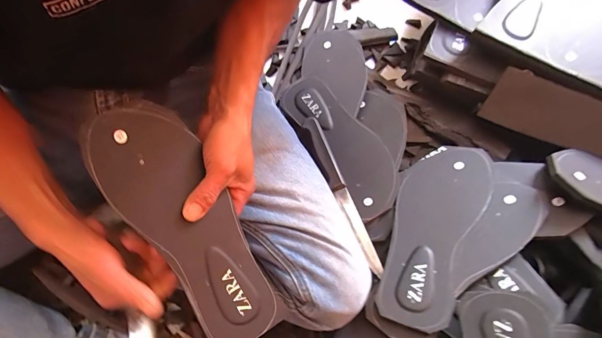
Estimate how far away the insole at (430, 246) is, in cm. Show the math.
Edge pixels: (461, 147), (401, 325)
Physical size ≈ 23.3 cm
Size in the image = sqrt((461 - 401)^2 + (325 - 147)^2) = 188 px
Focal length ≈ 330 px
Distance from the camera = focal length * physical size / size in the image = 330 * 23.3 / 188 = 40.9 cm
